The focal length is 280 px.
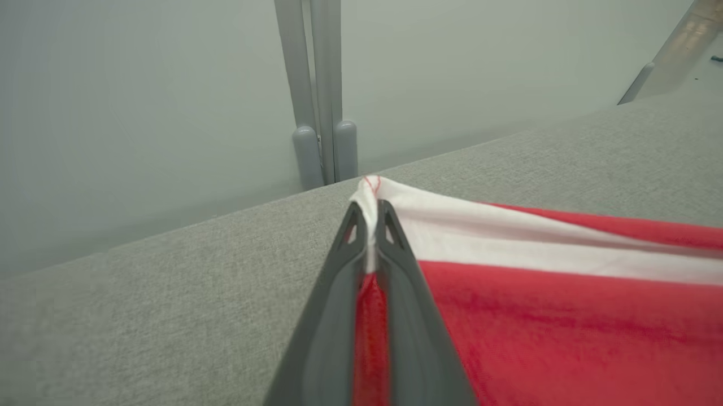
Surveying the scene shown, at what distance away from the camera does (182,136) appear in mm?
381

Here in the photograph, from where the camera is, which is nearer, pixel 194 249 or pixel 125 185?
pixel 194 249

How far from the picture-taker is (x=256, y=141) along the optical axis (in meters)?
0.430

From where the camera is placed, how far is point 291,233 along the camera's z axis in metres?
0.166

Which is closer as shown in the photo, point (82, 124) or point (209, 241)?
point (209, 241)

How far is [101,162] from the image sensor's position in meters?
0.362

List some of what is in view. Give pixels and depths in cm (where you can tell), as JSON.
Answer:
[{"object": "vertical metal post", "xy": [325, 96], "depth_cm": 42.0}, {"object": "garment", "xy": [565, 321]}]

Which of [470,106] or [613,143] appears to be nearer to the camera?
[613,143]

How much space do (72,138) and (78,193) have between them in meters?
0.093

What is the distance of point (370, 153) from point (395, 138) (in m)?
0.054

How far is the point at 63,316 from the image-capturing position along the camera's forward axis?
12.6 cm

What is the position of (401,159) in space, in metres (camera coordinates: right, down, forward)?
(0.082, -0.070, 0.568)

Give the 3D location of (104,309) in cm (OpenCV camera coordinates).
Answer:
(-12.7, 5.8, 13.0)

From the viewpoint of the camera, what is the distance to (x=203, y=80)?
344 millimetres

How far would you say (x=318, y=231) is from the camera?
167mm

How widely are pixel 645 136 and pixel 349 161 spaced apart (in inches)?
15.24

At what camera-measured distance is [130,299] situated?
0.441ft

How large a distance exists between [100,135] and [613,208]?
53.6 centimetres
